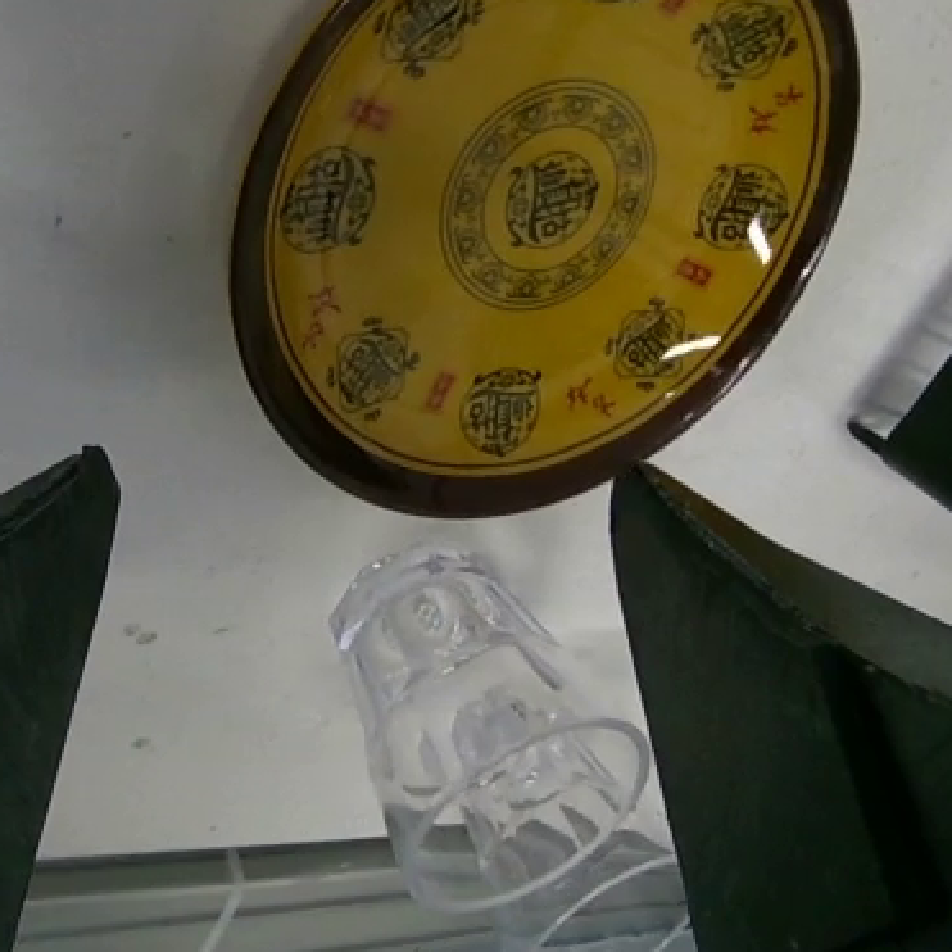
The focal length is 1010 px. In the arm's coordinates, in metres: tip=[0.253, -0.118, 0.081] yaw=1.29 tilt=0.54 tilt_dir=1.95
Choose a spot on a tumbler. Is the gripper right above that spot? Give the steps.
Tumbler: at (481, 724)
Where the gripper would land: (246, 309)
Gap right in the image ~ 0.035 m
Gap up in the image ~ -0.096 m
Image right, in the arm's axes = (cos(yaw), sin(yaw)) = (cos(1.29), sin(1.29)) = (0.277, 0.961)
Image up, in the arm's axes = (-sin(yaw), cos(yaw)) = (-0.961, 0.277)
Move = gap right * image right + gap up * image up = 0.035 * (0.277, 0.961) + (-0.096) * (-0.961, 0.277) = (0.102, 0.007) m
New position = tip + move = (0.253, -0.118) + (0.102, 0.007) = (0.355, -0.111) m
Distance to move = sqrt(0.102**2 + 0.007**2) = 0.102 m
Lined up (within 0.02 m)? 0.102 >= 0.02, so no
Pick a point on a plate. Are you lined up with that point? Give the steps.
Plate: at (545, 173)
Where the gripper would land: (246, 309)
Gap right in the image ~ 0.072 m
Gap up in the image ~ 0.013 m
Image right, in the arm's axes = (cos(yaw), sin(yaw)) = (cos(1.29), sin(1.29)) = (0.277, 0.961)
Image up, in the arm's axes = (-sin(yaw), cos(yaw)) = (-0.961, 0.277)
Move = gap right * image right + gap up * image up = 0.072 * (0.277, 0.961) + 0.013 * (-0.961, 0.277) = (0.007, 0.073) m
New position = tip + move = (0.253, -0.118) + (0.007, 0.073) = (0.260, -0.045) m
Distance to move = sqrt(0.007**2 + 0.073**2) = 0.073 m
Lined up (within 0.02 m)? 0.073 >= 0.02, so no
